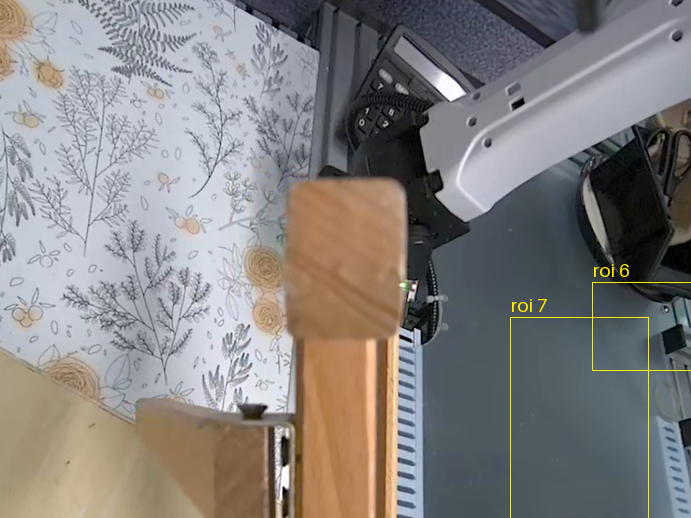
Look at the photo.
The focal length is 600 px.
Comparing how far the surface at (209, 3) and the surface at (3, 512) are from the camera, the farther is the surface at (209, 3).
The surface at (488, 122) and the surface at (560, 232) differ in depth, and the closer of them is the surface at (488, 122).
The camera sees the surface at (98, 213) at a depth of 17.6 inches.
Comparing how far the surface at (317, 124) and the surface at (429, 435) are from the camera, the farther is the surface at (317, 124).
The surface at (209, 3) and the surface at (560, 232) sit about 18.1 inches from each other.
